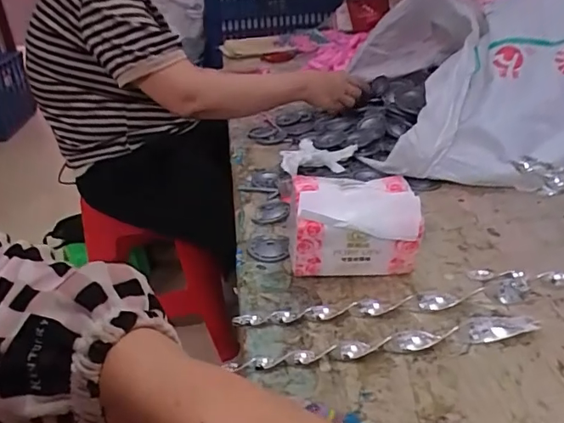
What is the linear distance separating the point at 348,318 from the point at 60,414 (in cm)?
33.2

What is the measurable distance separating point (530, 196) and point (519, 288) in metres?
0.245

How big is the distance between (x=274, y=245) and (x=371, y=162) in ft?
0.923

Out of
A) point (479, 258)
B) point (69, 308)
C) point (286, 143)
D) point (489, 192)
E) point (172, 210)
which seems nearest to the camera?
point (69, 308)

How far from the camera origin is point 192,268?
4.912 ft

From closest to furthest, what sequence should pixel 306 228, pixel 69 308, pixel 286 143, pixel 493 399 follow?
pixel 69 308 < pixel 493 399 < pixel 306 228 < pixel 286 143

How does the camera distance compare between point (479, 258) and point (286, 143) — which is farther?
point (286, 143)

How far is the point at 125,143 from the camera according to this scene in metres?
1.020

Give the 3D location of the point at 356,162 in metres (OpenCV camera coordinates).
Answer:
(0.125, -0.083, 0.849)

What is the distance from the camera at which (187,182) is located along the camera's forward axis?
1089 millimetres

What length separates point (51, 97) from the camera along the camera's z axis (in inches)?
40.68

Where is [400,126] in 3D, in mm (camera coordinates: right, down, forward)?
(213, -153, 912)

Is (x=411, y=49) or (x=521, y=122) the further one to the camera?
(x=411, y=49)

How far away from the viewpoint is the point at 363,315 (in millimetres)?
506

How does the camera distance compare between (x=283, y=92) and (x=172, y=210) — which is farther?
(x=172, y=210)

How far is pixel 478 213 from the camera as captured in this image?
0.699 meters

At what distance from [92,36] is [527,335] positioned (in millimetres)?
821

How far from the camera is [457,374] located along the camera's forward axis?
44.5 centimetres

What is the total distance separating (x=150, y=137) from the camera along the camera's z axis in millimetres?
1057

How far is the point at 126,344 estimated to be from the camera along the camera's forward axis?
0.708 feet

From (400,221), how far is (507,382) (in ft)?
0.585

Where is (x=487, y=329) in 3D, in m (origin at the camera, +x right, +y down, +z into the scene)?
(0.189, 0.109, 0.472)

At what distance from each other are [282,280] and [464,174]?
39.1 cm
